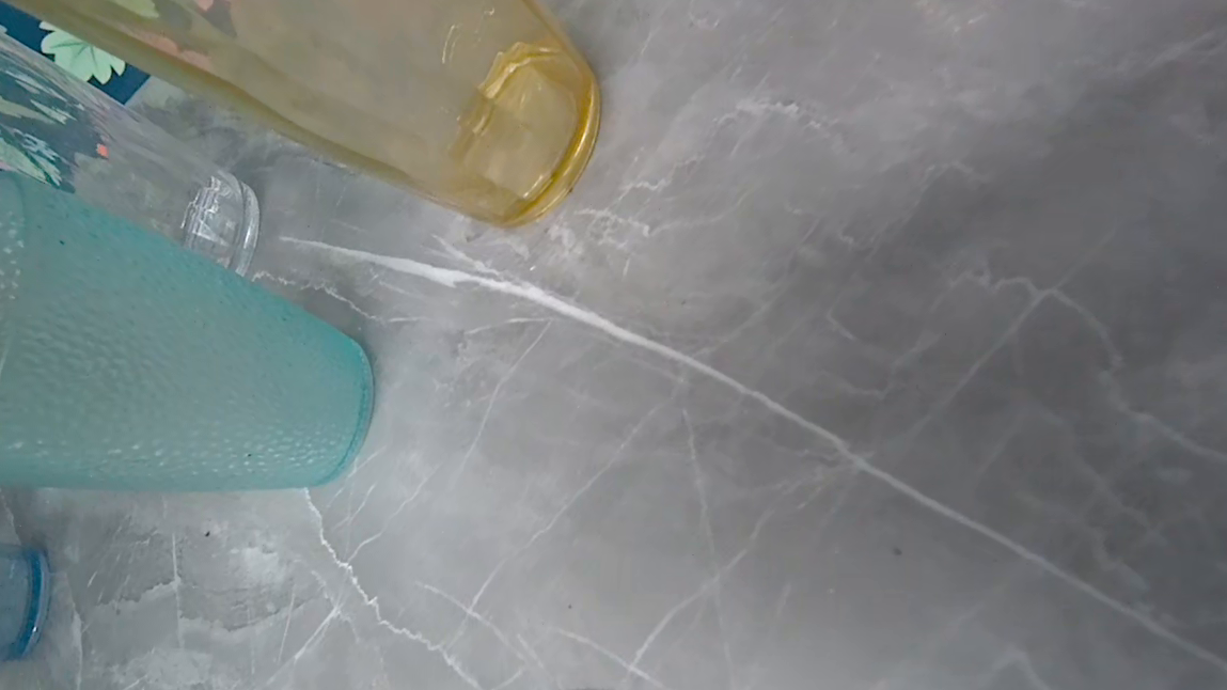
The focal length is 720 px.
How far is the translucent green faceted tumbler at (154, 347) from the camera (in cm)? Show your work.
Physical size ≈ 6.9 cm
Opposite edges: (101, 487), (191, 253)
Size in pixels = √((191 - 101)² + (487 - 253)²) = 251 px
Distance from the camera = focal length × physical size / size in pixels = 720 × 6.9 / 251 = 19.8 cm
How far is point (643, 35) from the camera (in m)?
0.222
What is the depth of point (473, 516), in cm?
22.8
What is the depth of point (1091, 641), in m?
0.134
